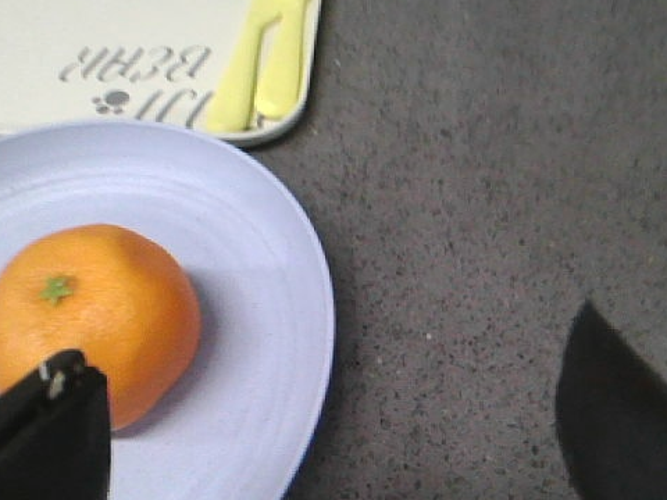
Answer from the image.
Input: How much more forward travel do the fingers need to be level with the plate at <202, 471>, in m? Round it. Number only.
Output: 0.10
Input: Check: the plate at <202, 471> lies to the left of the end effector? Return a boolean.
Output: true
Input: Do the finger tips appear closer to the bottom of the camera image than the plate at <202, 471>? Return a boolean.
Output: false
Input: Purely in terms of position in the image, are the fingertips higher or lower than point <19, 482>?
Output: higher
